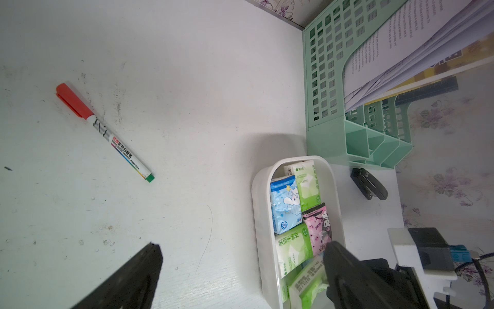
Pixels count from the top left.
Measure how far the red-capped marker sits above or below the gripper's centerline in the wrist view. Measure in millimetres.
=> Up: 14 mm.
Distance between end-effector fingertips and the box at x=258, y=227? Measure in millimetres.
=> About 205 mm.
how much do we shift the wrist sideways to center the fingers on the red-capped marker
Measure in millimetres.
=> Left: 171 mm.
